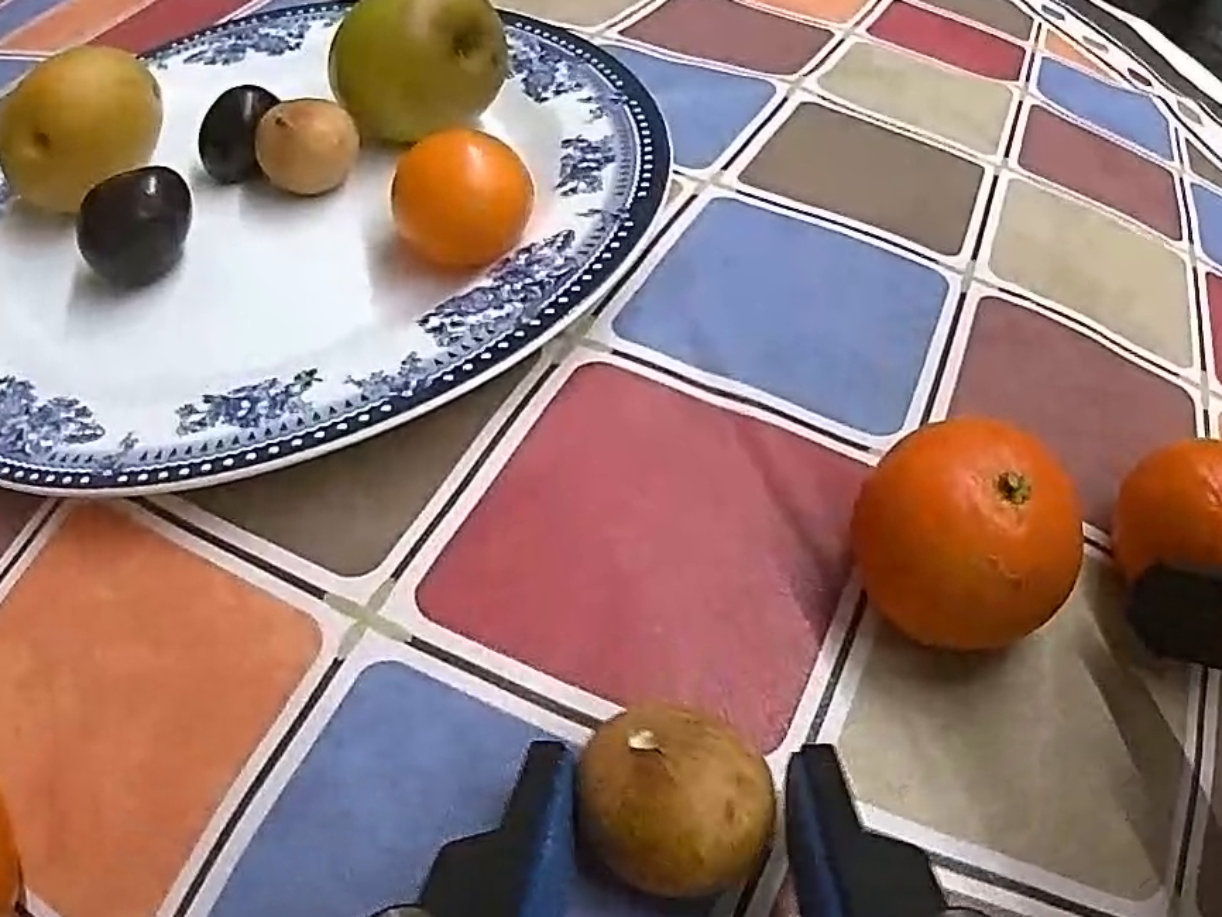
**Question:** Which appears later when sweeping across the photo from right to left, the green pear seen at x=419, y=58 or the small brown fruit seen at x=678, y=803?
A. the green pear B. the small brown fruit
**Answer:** A

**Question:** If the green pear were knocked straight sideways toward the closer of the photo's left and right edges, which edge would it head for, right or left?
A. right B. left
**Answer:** B

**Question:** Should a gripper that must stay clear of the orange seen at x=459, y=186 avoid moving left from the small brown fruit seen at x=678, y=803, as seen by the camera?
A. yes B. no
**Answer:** A

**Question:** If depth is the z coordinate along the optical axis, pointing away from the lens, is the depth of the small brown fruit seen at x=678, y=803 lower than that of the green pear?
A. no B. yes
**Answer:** B

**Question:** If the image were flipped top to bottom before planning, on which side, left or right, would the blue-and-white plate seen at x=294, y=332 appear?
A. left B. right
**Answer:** A

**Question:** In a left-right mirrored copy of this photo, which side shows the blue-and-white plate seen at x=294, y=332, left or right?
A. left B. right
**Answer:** B

